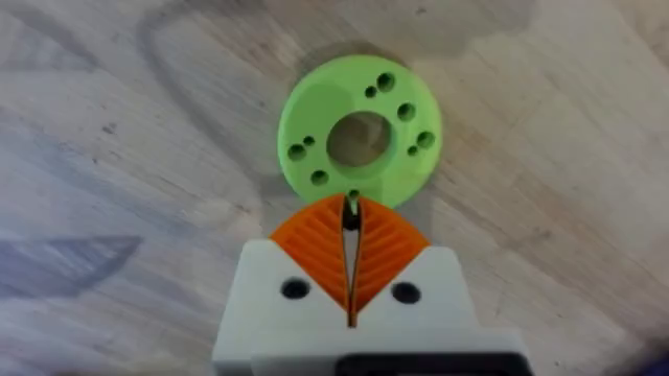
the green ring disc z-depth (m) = 0.185
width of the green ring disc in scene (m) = 0.083
